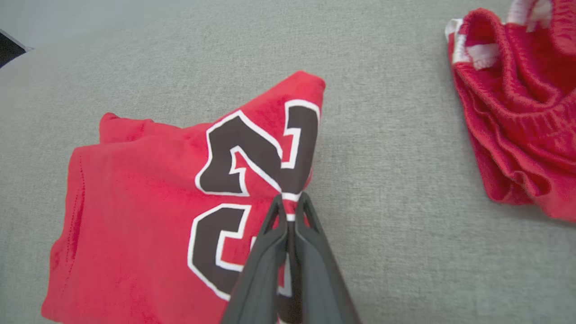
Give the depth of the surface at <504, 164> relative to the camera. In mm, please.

113

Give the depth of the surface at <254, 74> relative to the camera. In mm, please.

204

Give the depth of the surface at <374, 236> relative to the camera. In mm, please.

132

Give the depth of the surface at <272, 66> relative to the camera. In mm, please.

202

